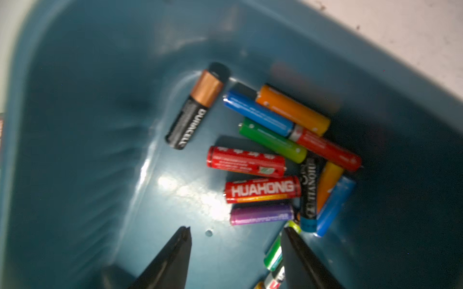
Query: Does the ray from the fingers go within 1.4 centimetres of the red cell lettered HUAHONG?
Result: no
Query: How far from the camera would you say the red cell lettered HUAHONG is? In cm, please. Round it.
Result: The picture puts the red cell lettered HUAHONG at a depth of 10 centimetres.
